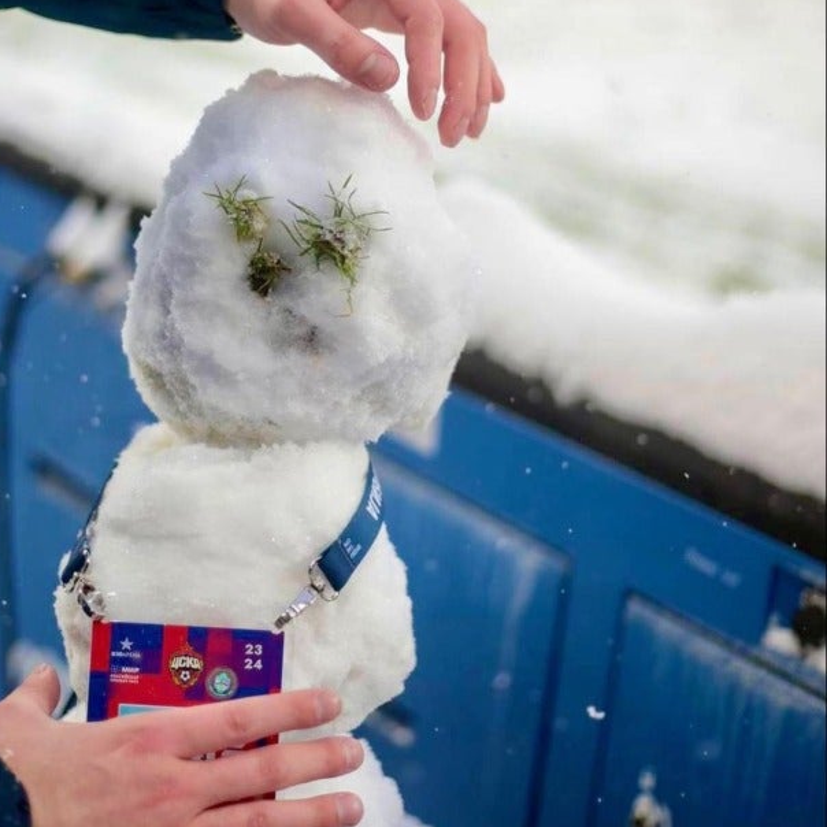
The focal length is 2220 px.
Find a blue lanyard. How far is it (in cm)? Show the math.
Location: (319, 570)
Edges: (59, 575), (371, 545)
Size in the image = √((371 − 59)² + (575 − 545)²) = 313 px
Real size ≈ 18.1 cm
Depth = focal length × real size ÷ size in the image = 2220 × 18.1 ÷ 313 = 128.4 cm
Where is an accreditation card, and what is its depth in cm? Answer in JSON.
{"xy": [185, 683], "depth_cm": 125.2}
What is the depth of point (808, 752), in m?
1.692
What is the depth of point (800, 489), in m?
1.657
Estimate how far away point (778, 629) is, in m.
1.675
